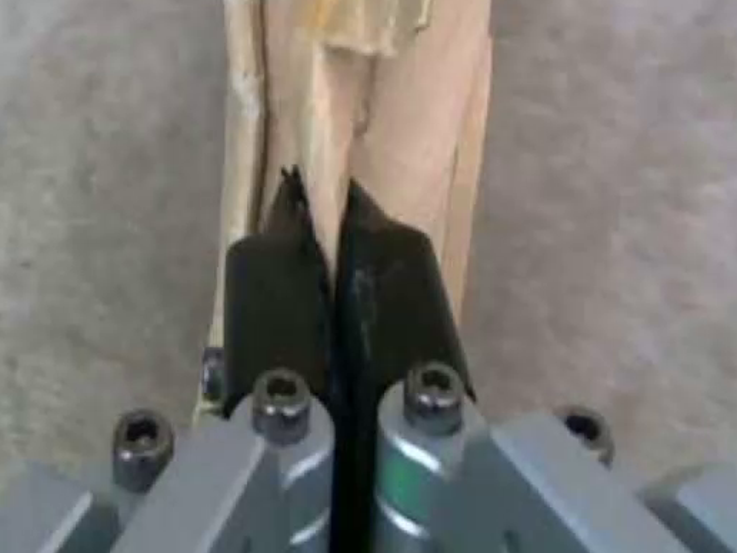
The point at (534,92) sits 0.231 m from the camera.
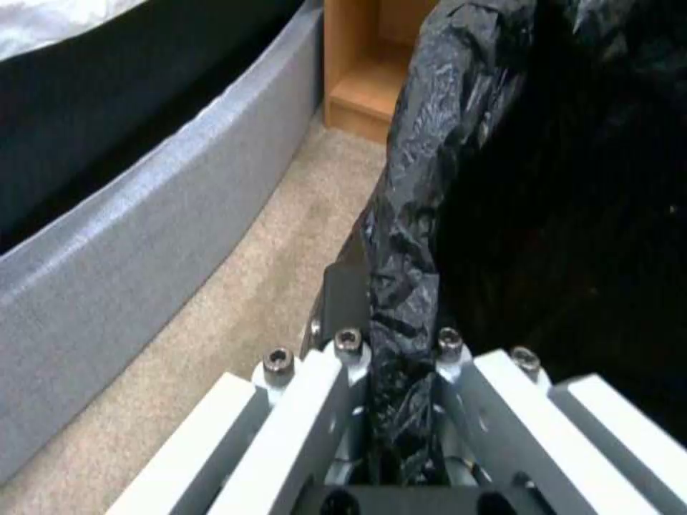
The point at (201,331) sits 0.535 m from the camera.
